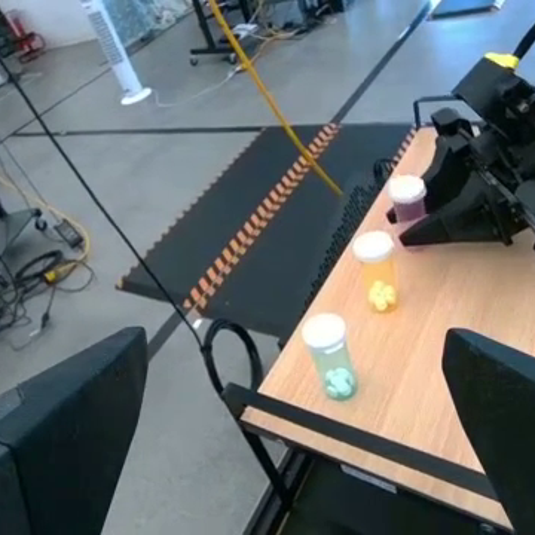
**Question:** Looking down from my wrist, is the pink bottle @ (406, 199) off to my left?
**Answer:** No.

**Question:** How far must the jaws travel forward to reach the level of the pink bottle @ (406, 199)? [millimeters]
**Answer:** 270

